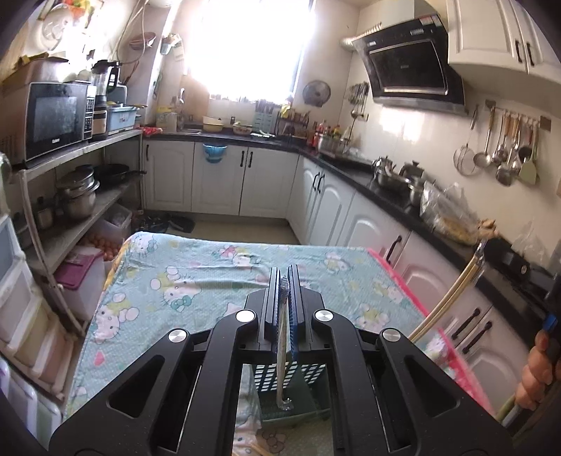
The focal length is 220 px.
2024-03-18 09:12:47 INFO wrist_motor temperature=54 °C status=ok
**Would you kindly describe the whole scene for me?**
A table with a light blue patterned cloth stands in the middle of a bright kitchen, with a dark ribbed container on it holding a thin upright stick. White cabinets with dark counters run along the back and right, utensils hang on the wall, and metal shelving with pots and bins stands on the left. Dark gripper fingers reach in from the bottom, and a hand is visible at the right edge.

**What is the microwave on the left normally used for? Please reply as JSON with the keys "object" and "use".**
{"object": "microwave", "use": "heating food and drinks"}

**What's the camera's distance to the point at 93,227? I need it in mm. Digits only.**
909

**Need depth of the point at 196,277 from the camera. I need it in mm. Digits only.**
454

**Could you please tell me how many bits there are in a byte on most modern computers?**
There are eight bits in a byte.

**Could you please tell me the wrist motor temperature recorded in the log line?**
The recorded wrist motor temperature is 54 °C.

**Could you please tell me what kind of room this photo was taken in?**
It was taken in a kitchen.

